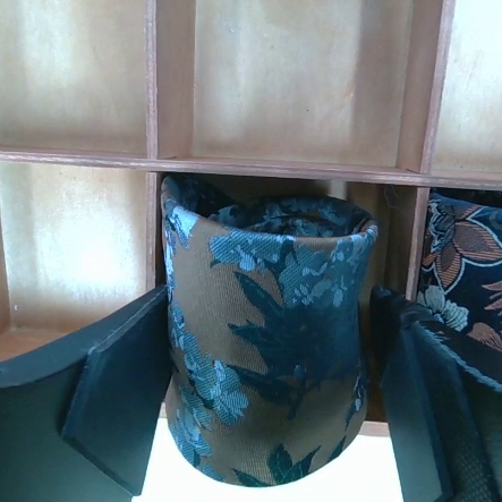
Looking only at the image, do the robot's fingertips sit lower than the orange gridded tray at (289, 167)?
Yes
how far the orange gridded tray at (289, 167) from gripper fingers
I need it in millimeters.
About 44 mm
